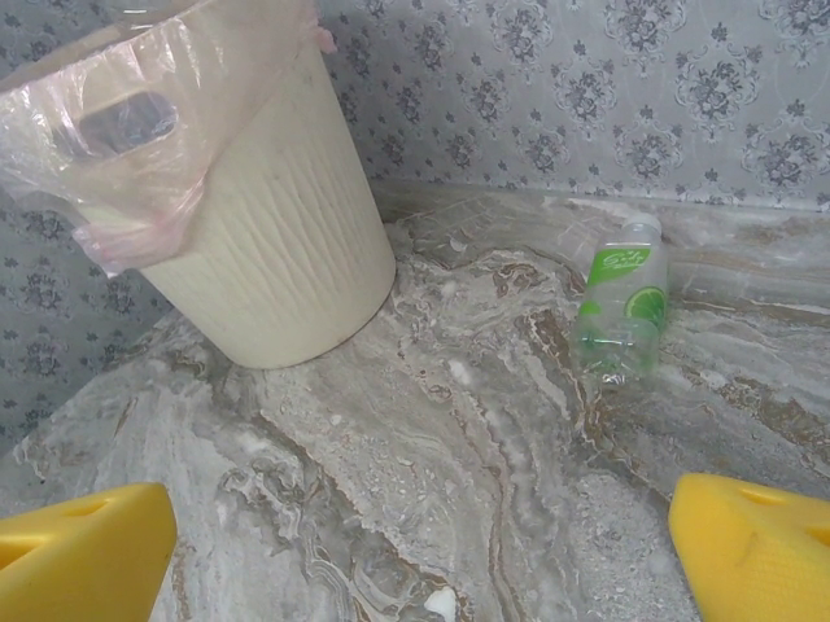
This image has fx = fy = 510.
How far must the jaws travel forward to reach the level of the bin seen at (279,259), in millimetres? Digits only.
329
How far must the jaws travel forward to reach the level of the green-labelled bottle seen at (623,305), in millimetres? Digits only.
245
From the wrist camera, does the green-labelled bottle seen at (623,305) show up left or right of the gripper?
right
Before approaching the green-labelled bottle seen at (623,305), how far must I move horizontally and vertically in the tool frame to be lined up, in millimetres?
141 to the right, 72 down
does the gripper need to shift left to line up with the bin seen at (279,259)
yes
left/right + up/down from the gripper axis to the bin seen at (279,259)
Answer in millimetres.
114 to the left, 68 down
